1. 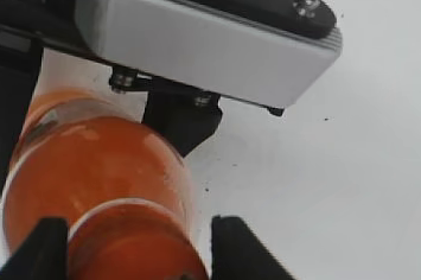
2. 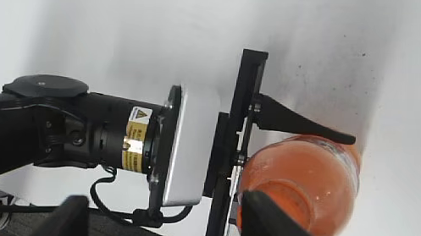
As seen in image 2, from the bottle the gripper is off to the left.
